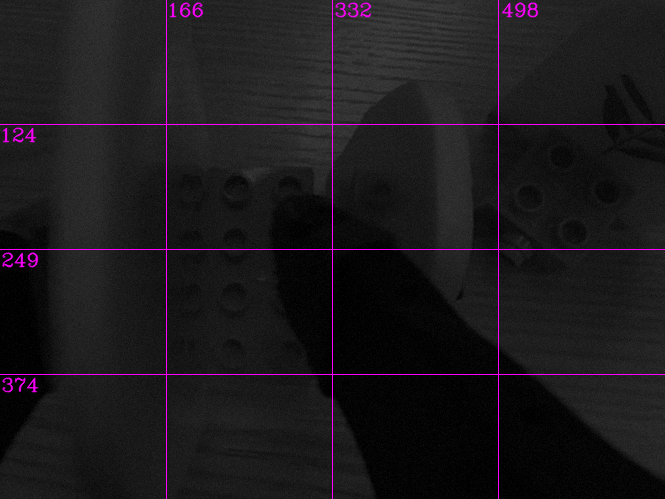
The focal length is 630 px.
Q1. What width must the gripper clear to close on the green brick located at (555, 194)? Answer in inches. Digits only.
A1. 1.3

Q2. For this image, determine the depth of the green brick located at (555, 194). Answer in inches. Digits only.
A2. 7.6

